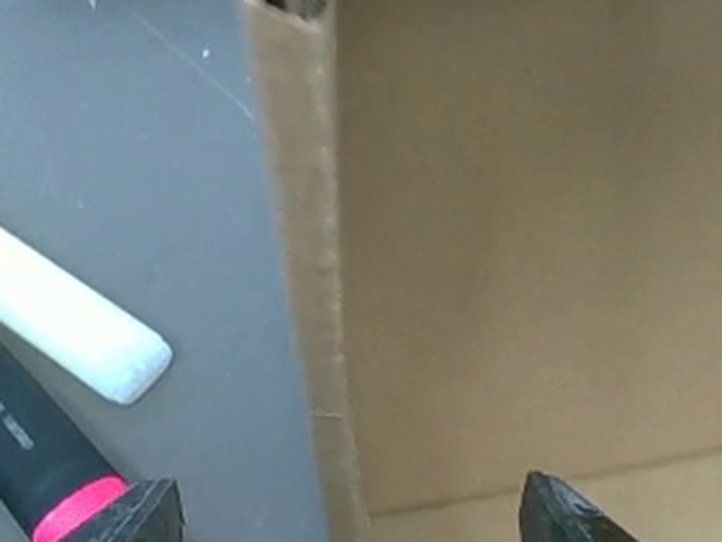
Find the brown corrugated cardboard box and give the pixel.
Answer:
(687, 219)

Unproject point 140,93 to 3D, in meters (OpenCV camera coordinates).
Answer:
(-0.078, -0.062, 0.359)

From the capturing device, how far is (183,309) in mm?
301

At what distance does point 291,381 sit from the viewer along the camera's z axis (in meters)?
0.28

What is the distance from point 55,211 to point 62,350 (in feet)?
0.20

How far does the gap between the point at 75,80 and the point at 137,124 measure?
0.110ft

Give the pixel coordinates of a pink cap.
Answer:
(80, 509)

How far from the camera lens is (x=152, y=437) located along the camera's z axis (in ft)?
0.90

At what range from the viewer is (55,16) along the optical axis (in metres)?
0.39

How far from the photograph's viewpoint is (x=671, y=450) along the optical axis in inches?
10.13

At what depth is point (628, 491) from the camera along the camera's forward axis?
257 mm

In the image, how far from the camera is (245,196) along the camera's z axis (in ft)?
1.08

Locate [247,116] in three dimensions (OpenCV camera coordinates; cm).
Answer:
(-3.9, -5.2, 35.1)

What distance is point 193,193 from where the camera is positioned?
12.97 inches
